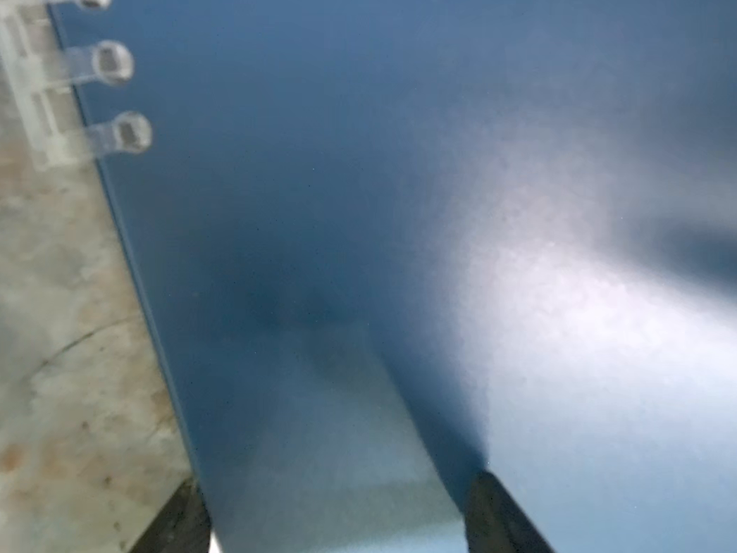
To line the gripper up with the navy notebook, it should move 1.8 inches right and 2.9 inches up.
